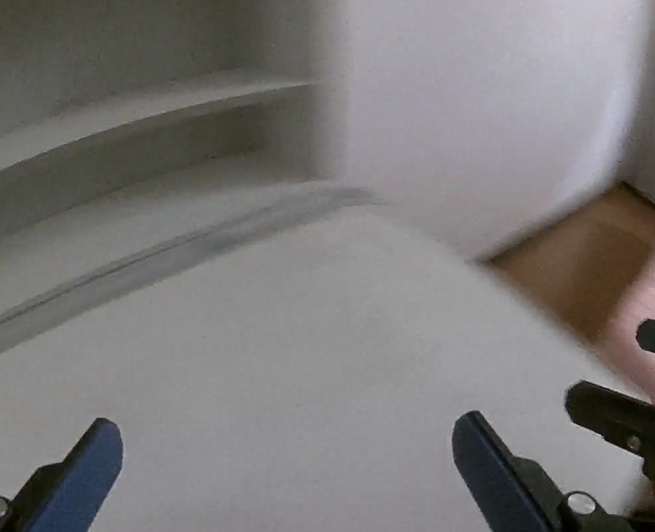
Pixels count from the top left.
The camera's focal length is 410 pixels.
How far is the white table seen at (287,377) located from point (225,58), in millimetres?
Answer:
405 millimeters
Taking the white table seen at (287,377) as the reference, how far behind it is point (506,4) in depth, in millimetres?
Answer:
540 millimeters
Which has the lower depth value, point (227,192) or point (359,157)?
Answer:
point (227,192)
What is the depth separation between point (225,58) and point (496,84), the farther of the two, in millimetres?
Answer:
470 millimeters
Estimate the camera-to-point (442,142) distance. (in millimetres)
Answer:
913 millimeters
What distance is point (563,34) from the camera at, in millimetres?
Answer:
1020 millimeters
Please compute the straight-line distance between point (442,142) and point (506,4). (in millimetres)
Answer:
426 millimeters
